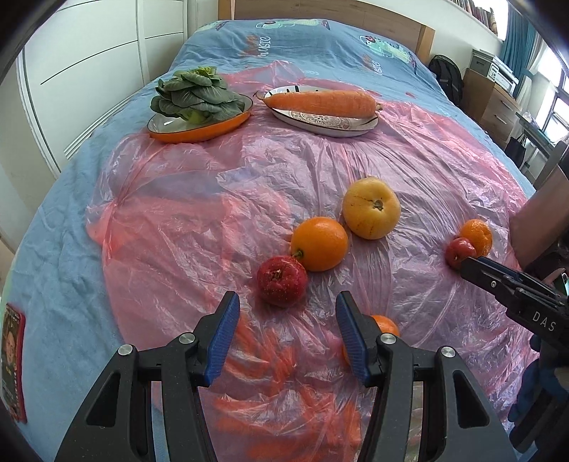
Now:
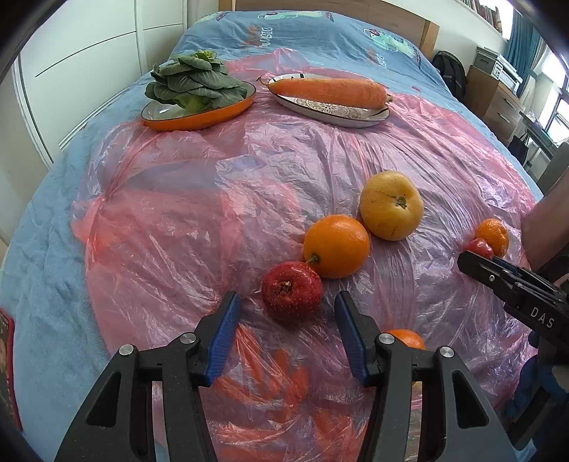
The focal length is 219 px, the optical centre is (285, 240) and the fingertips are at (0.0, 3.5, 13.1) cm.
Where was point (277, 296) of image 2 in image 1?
[269, 282]
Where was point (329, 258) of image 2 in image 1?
[312, 254]
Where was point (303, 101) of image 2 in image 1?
[296, 114]
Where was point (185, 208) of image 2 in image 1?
[190, 211]
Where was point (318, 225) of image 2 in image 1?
[303, 226]
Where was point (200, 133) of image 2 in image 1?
[202, 146]
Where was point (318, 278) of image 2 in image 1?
[303, 269]
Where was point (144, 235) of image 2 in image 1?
[155, 232]
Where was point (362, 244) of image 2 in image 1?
[341, 241]
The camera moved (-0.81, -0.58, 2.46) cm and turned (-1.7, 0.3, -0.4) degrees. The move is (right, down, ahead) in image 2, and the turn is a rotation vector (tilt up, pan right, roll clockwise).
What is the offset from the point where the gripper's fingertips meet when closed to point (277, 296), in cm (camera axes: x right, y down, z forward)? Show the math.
Same point in image 1: (269, 282)
Lens distortion: small
Corrected for the turn = (269, 282) rotated by (1.7, -0.3, 0.4) degrees = (268, 275)
Parallax in y = 275 - 296 = -21 px
Pixels from centre = 275 - 240 = 35 px
Depth = (focal length · move down - pixels from centre · move ahead) / parallax = (219 · (-0.58) - 35 · 2.46) / (-21) = (-127.02 - 86.1) / (-21) = -213.12 / (-21) = 10.1 cm
Right of the camera = (x - centre x) · depth / focal length = (277 - 285) · 10.1 / 219 = -0.4 cm
Down from the camera = (y - centre y) · depth / focal length = (296 - 240) · 10.1 / 219 = 2.6 cm
From the fingertips = (right, down, depth) - fingertips = (-0.4, 2.6, 10.1) - (0.0, 3.5, 13.1) = (-0.4, -0.9, -3.0) cm
Between the fingers? maybe
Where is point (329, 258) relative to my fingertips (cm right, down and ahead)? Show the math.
Same point in image 1: (312, 254)
Lens distortion: too large to triangulate
Depth by eye ≈ 12.1 cm
Right of the camera = (x - centre x) · depth / focal length = (329 - 285) · 12.1 / 219 = 2.4 cm
Down from the camera = (y - centre y) · depth / focal length = (258 - 240) · 12.1 / 219 = 1.0 cm
From the fingertips = (right, down, depth) - fingertips = (2.4, 1.0, 12.1) - (0.0, 3.5, 13.1) = (2.4, -2.5, -1.0) cm
Between the fingers? no
